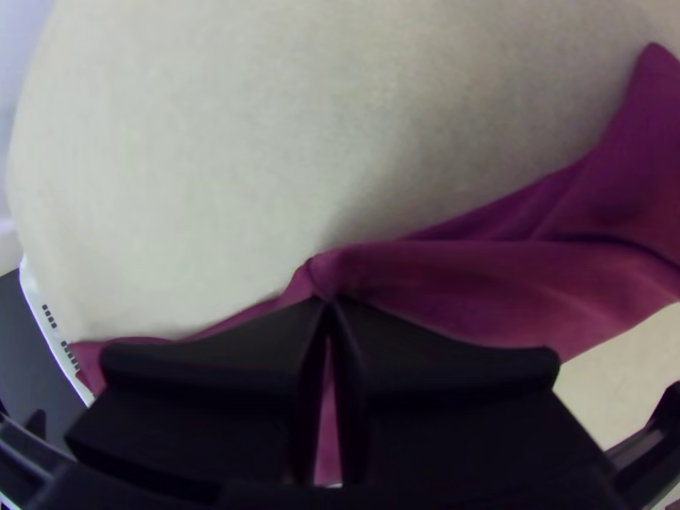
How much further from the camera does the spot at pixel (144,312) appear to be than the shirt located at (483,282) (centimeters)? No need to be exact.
11 centimetres

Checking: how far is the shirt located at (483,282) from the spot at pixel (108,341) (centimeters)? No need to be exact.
38 centimetres

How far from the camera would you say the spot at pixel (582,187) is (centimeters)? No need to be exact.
8 centimetres

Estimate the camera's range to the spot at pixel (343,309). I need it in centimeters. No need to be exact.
8 centimetres

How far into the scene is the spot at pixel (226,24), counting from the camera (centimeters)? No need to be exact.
10 centimetres

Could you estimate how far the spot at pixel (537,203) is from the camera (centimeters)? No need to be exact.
9 centimetres

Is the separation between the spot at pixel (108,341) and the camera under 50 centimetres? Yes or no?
yes

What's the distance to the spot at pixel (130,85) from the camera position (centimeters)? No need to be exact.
14 centimetres

